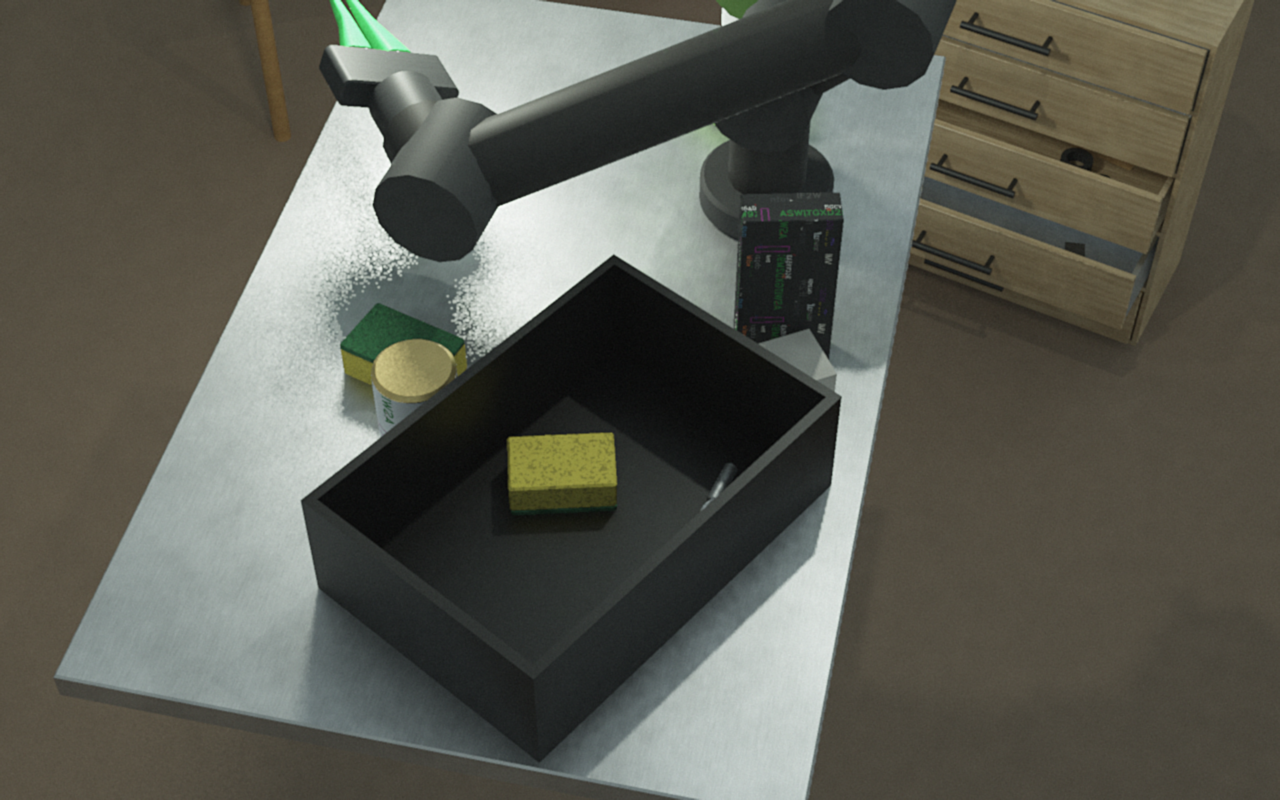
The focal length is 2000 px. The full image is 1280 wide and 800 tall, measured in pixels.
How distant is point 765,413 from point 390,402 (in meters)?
0.33

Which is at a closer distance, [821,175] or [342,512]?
[342,512]

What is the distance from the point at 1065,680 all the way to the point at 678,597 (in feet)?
3.70

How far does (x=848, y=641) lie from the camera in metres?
2.66

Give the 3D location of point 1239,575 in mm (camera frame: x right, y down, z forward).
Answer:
(819, 240, 2732)

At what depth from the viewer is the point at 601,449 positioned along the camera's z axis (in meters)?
1.76

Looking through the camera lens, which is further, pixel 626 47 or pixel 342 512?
pixel 626 47

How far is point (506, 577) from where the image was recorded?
171.2 cm

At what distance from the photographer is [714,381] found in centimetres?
179.8

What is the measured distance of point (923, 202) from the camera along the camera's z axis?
2899mm

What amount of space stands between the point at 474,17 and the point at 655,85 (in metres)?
0.51

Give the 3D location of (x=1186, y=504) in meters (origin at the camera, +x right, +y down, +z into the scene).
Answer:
(0.769, 0.147, 2.814)

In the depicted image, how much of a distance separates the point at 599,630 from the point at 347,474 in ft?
0.83

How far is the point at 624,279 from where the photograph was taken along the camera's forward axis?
70.94 inches

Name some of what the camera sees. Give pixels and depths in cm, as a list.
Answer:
- sponge (562, 474): 174.0 cm

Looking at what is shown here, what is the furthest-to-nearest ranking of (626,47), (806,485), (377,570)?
(626,47), (806,485), (377,570)

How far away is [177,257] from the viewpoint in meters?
3.14

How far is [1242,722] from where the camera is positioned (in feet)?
8.46
